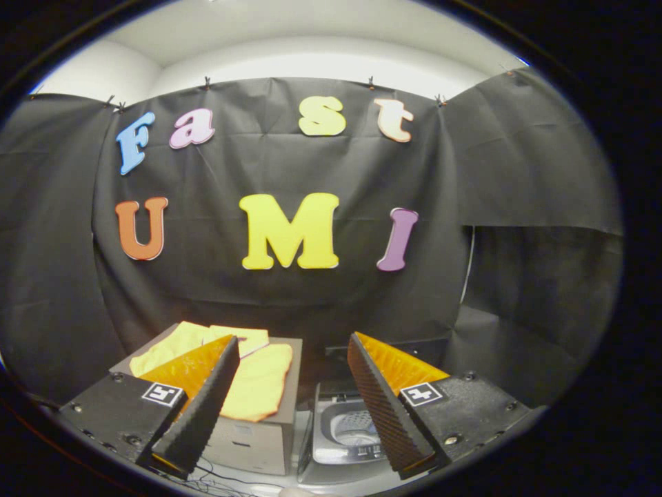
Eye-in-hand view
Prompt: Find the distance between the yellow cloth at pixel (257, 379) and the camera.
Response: Close to 319 millimetres.

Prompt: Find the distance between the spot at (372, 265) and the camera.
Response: Close to 880 millimetres.

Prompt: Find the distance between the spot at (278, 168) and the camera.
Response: Close to 754 millimetres.

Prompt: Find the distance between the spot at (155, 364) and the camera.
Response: Close to 272 millimetres.

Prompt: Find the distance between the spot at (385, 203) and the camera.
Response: Close to 851 millimetres.

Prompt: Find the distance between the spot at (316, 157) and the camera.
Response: Close to 775 millimetres.

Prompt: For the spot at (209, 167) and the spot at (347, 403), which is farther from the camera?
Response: It would be the spot at (209, 167).

